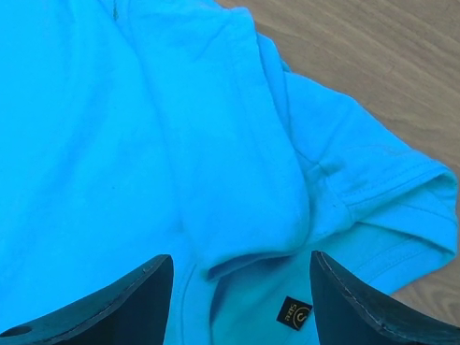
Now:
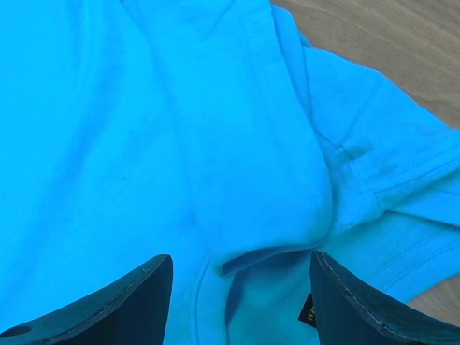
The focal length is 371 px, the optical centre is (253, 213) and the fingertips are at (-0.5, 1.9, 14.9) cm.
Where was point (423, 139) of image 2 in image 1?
[389, 159]
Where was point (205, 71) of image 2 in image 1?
[194, 90]
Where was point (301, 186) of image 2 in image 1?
[282, 199]
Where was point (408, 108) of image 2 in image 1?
[375, 131]
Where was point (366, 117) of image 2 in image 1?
[339, 137]
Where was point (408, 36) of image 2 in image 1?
[372, 63]
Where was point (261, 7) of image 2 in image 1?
[247, 35]
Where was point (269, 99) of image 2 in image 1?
[254, 119]
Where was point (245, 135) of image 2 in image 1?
[231, 151]
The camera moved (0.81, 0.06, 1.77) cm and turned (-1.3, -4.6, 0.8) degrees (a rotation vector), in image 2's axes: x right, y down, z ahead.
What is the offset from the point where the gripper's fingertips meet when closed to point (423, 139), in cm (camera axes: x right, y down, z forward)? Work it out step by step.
Same point in image 1: (389, 159)
Lens distortion: small
Without the rotation = (389, 159) rotated by (1.3, 4.6, -0.8) degrees = (424, 146)
Parallax in y = 146 − 139 = 7 px, too small to triangulate
Depth by eye ≈ 19.2 cm
Right of the camera = (x − centre x) × depth ÷ focal length = (423 − 253) × 19.2 ÷ 371 = 8.8 cm
Down from the camera = (y − centre y) × depth ÷ focal length = (139 − 213) × 19.2 ÷ 371 = -3.8 cm
Offset = (right, down, depth) − fingertips = (8.8, -3.8, 19.2) − (-0.5, 1.9, 14.9) = (9.3, -5.7, 4.3) cm
If I closed now, would that point be between the fingertips? no
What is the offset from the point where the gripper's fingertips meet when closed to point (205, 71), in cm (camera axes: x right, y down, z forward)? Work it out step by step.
Same point in image 1: (194, 90)
Lens distortion: small
Without the rotation = (194, 90) rotated by (1.3, 4.6, -0.8) degrees = (222, 82)
Parallax in x = 222 − 205 = 17 px
Pixels from centre = 222 − 253 = -31 px
Depth = (focal length × move right − pixels from centre × move ahead) ÷ parallax = (371 × 0.81 − (-31) × 1.77) ÷ 17 = (300.51 − (-54.87)) ÷ 17 = 355.38 ÷ 17 = 20.9 cm
Right of the camera = (x − centre x) × depth ÷ focal length = (205 − 253) × 20.9 ÷ 371 = -2.7 cm
Down from the camera = (y − centre y) × depth ÷ focal length = (71 − 213) × 20.9 ÷ 371 = -8.0 cm
Offset = (right, down, depth) − fingertips = (-2.7, -8.0, 20.9) − (-0.5, 1.9, 14.9) = (-2.2, -9.9, 6.0) cm
If I closed now, would that point be between the fingertips? no
